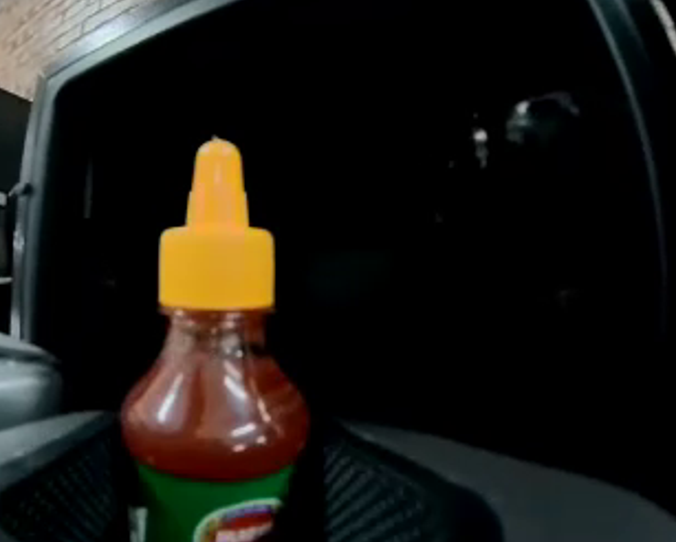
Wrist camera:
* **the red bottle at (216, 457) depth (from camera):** 63 mm
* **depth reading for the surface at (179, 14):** 143 mm
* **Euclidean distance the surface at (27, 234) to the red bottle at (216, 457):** 215 mm
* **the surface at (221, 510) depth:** 65 mm
